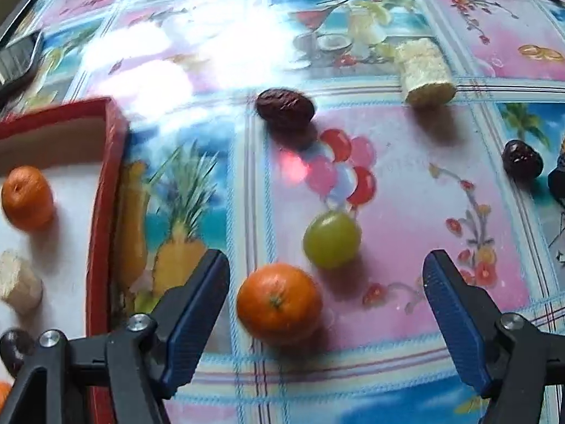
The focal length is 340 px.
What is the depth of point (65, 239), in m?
0.142
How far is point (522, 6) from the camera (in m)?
0.272
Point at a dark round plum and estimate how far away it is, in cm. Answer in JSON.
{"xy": [521, 162], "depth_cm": 16.4}
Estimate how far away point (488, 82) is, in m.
0.210
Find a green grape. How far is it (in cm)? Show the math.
Position in the image: (332, 238)
Endpoints: (311, 261), (352, 219)
Apparent size = √((352 − 311)² + (261 − 219)²) = 59 px
True size ≈ 2.5 cm
Distance = focal length × true size ÷ apparent size = 340 × 2.5 ÷ 59 = 14.4 cm
